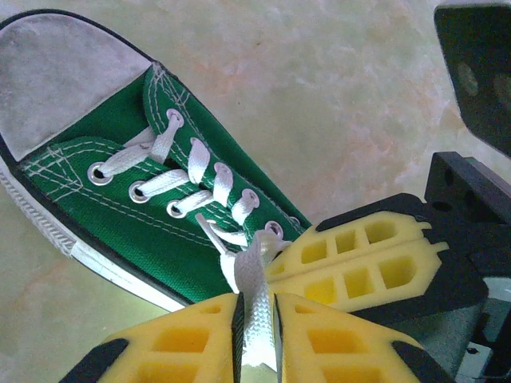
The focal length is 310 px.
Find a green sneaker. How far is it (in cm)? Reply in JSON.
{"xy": [117, 163], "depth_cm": 12.4}
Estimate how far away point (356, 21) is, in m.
0.288
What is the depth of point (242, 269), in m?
0.110
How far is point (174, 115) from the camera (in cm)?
13.8
